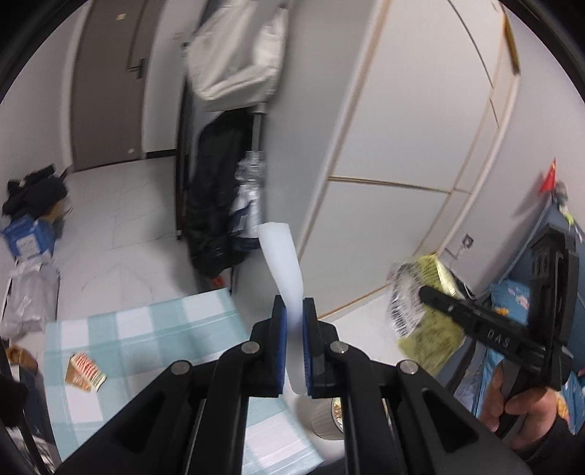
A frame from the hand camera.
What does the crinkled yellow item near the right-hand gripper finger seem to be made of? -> Thin plastic or foil
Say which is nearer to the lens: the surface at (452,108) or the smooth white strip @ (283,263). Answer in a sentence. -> Of the surface at (452,108) and the smooth white strip @ (283,263), nearest the camera position is the smooth white strip @ (283,263).
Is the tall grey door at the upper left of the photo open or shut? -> The door appears to be shut.
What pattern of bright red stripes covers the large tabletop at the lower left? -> No red stripes; it's plain pale blue-white.
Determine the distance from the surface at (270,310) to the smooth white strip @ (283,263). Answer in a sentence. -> Taking depth into account, the surface at (270,310) and the smooth white strip @ (283,263) are 0.508 meters apart.
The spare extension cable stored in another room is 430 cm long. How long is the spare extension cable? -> The spare extension cable is 430 cm long.
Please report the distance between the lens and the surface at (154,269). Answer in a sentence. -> The z-distance from the camera to the surface at (154,269) is 0.901 meters.
